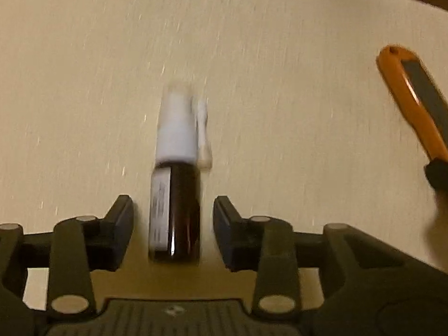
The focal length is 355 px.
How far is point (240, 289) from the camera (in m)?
0.163
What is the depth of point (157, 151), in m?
0.175
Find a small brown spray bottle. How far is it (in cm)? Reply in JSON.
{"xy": [175, 195], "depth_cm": 16.2}
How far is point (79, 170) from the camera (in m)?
0.186
